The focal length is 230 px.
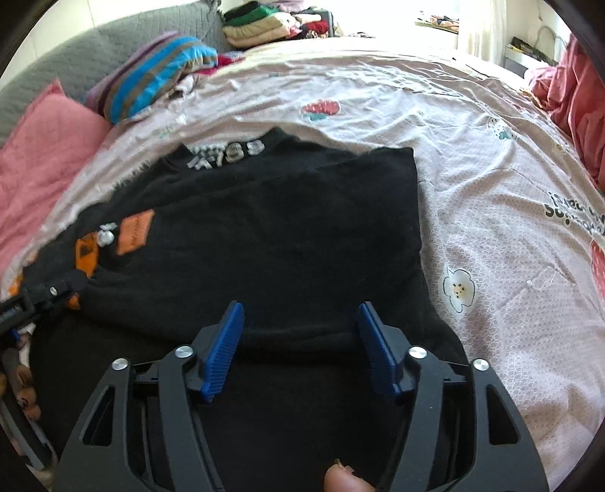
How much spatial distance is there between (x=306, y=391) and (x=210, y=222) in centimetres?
14.5

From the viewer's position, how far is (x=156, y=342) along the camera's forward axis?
12.1 cm

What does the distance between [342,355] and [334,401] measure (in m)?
0.024

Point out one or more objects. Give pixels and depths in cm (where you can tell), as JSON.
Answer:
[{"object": "striped folded blanket", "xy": [151, 79], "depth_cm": 49.2}, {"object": "pink pillow", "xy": [41, 159]}, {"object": "pale printed bedsheet", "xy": [491, 189], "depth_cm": 16.7}]

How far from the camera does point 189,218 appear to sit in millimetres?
186

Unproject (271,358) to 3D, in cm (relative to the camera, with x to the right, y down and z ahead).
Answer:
(-1.5, 5.8, 11.1)

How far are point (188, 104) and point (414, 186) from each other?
1.782 feet

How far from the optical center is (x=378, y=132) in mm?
241

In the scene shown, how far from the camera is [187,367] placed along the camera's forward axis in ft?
0.216

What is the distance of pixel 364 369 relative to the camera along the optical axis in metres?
0.102

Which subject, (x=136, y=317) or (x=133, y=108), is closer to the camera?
(x=136, y=317)

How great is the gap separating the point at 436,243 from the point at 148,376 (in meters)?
0.175

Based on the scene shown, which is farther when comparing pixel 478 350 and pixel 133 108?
pixel 133 108

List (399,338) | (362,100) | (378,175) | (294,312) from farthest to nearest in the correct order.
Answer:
(362,100), (378,175), (294,312), (399,338)

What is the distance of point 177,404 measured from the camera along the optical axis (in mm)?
47

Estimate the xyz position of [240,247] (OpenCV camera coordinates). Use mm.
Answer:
(-43, -1, 161)

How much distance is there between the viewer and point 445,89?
317 millimetres

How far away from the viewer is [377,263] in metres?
0.133
